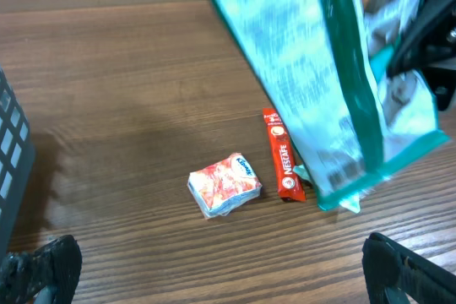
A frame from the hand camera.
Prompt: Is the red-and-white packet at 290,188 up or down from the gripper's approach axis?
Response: It's down.

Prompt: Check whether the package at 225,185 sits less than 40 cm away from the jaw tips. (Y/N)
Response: Y

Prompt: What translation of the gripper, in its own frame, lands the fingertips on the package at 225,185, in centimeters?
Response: Shift 0.2 cm right, 9.4 cm down and 18.6 cm forward.

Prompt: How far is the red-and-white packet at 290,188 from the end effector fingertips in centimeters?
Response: Around 24.1 cm, I'd say.

